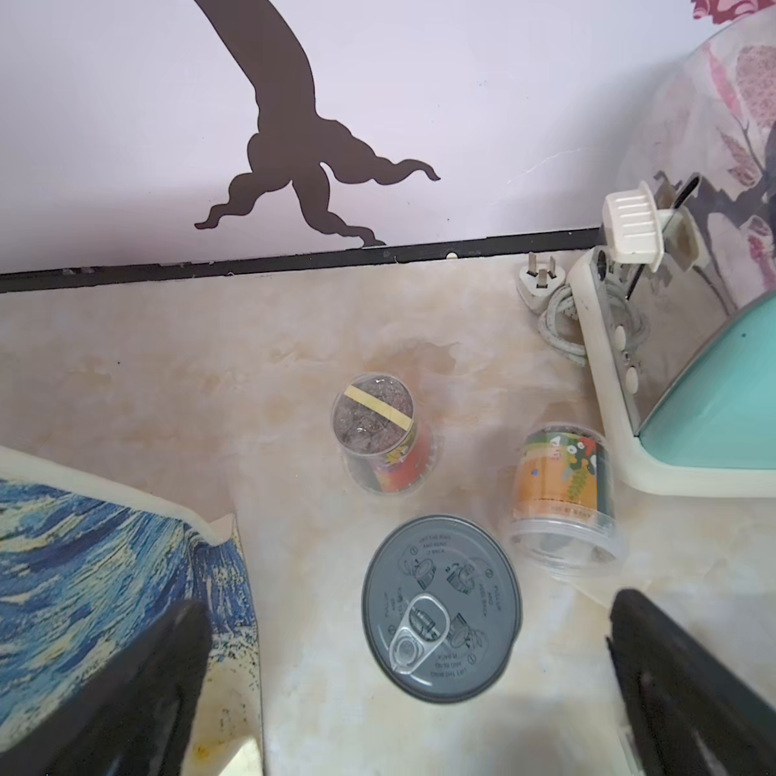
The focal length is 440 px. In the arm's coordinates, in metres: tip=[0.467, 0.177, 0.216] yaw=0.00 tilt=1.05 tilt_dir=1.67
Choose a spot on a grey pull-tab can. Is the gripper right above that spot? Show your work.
Grey pull-tab can: pixel (442, 608)
Spot straight below the gripper: (459, 656)
Offset right in the image ≈ -0.007 m
Offset up in the image ≈ 0.018 m
Image right, in the arm's axes = (cos(yaw), sin(yaw)) = (cos(0.00), sin(0.00)) = (1.000, 0.000)
Image up, in the arm's axes = (-sin(yaw), cos(yaw)) = (0.000, 1.000)
Move = offset right * image right + offset up * image up = -0.007 * (1.000, 0.000) + 0.018 * (0.000, 1.000) = (-0.007, 0.018) m
New position = tip + move = (0.467, 0.177) + (-0.007, 0.018) = (0.460, 0.195) m
Length of the move = sqrt((-0.007)^2 + 0.018^2) = 0.019 m
Lined up (within 0.02 m)? 0.019 < 0.02, so yes
